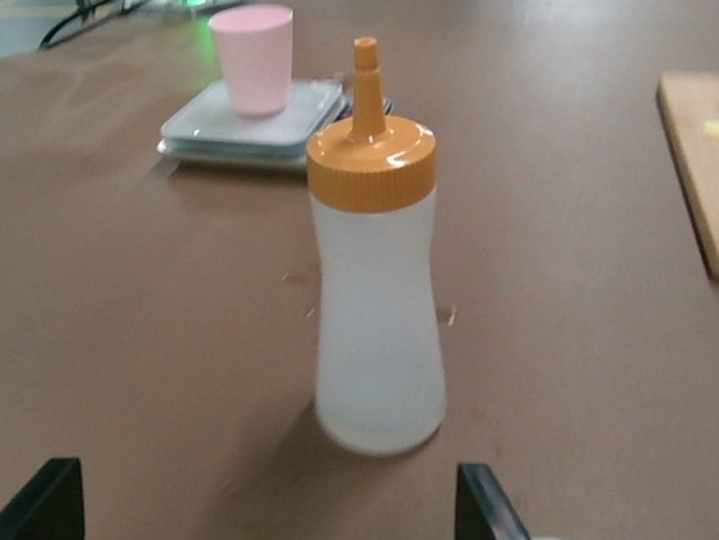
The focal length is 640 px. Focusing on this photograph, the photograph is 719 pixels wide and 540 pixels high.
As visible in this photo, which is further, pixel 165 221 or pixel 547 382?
pixel 165 221

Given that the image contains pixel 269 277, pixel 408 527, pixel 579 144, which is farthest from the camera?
pixel 579 144

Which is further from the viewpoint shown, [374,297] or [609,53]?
[609,53]

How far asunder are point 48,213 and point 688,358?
496mm

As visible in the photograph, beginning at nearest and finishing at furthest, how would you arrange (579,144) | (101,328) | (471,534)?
(471,534) < (101,328) < (579,144)

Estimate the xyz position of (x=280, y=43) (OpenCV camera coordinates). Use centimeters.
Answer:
(-7.0, -19.9, 54.9)

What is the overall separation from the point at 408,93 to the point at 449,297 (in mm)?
358

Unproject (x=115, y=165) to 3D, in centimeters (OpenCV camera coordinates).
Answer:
(-23.8, -10.2, 60.4)

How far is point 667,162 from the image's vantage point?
0.56 m

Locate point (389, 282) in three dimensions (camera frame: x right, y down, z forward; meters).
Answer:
(0.012, 0.005, 0.272)

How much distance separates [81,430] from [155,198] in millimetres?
256

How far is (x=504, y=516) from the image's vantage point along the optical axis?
12.6cm

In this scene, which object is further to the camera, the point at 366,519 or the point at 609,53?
the point at 609,53

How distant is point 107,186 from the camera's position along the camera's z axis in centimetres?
57.0

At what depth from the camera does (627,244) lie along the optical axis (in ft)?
1.53

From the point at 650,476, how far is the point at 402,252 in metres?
0.17

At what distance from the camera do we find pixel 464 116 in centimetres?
65.6

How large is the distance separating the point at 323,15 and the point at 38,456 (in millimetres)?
835

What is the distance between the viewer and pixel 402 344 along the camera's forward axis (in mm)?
295

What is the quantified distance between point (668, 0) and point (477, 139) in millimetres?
548

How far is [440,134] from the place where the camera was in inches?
24.53

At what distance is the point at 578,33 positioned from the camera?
850 millimetres

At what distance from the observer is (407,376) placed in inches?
12.06
